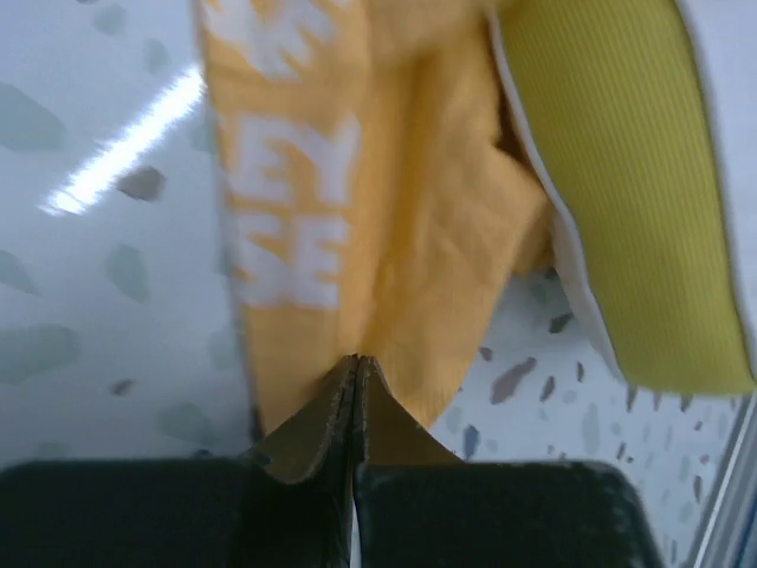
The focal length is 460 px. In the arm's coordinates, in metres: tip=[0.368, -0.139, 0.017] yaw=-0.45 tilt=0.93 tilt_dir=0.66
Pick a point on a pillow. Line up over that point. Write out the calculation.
Pillow: pixel (632, 95)
Where the gripper would land: (350, 360)
Offset right in the picture ≈ 0.040 m
Offset up in the picture ≈ 0.074 m
Picture right, in the arm's axes = (cos(yaw), sin(yaw)) = (cos(-0.45), sin(-0.45)) = (0.900, -0.435)
Picture up, in the arm's axes = (-sin(yaw), cos(yaw)) = (0.435, 0.900)
Move = offset right × picture right + offset up × picture up = 0.040 × (0.900, -0.435) + 0.074 × (0.435, 0.900) = (0.068, 0.049) m
Goal = tip + move = (0.368, -0.139) + (0.068, 0.049) = (0.436, -0.090) m
Distance to move = √(0.068² + 0.049²) = 0.084 m
Already lined up (within 0.02 m)? 0.084 ≥ 0.02, so no
